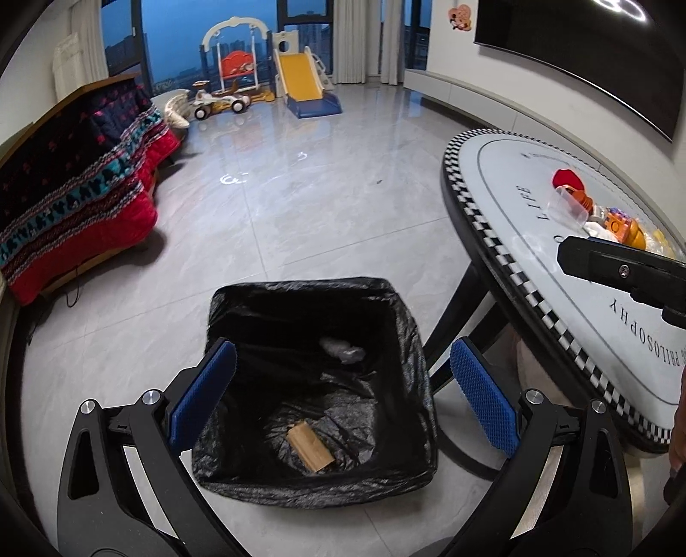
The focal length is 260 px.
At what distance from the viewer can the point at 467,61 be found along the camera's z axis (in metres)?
1.539

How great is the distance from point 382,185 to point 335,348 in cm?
76.8

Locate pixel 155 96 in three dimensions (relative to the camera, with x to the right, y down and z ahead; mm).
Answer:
(-2348, -2203, 2070)

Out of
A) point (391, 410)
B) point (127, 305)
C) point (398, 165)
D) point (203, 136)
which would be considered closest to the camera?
point (391, 410)

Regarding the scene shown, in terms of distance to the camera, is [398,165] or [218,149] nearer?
[398,165]

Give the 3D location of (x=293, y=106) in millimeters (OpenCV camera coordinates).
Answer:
(-427, -1374, 1839)

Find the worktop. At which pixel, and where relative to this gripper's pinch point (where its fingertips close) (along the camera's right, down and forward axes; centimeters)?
(536,240), offset (21.4, -7.2, 10.7)

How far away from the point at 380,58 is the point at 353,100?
1574 mm

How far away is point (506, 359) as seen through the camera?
0.554 m

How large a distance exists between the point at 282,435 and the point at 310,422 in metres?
0.064

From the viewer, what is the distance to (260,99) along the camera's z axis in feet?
7.437

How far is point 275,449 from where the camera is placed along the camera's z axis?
41.9cm

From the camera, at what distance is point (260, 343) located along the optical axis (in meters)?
0.485

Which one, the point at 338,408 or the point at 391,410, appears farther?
the point at 338,408

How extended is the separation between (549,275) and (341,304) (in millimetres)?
328

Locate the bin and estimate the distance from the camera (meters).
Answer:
[317, 386], 0.512 meters

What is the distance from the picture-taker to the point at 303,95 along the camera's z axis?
1957mm

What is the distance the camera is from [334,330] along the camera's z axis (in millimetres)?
513

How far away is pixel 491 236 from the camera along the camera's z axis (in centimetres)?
23.7
